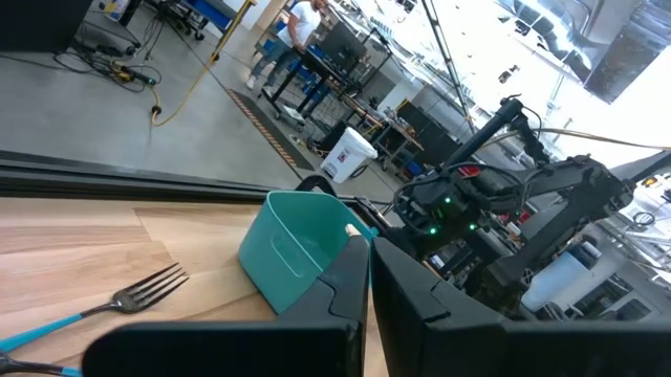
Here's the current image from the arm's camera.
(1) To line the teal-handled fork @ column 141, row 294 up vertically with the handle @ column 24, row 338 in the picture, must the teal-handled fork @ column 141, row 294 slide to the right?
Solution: no
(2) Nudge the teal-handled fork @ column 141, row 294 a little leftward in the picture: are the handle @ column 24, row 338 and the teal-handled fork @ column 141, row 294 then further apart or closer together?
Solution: closer together
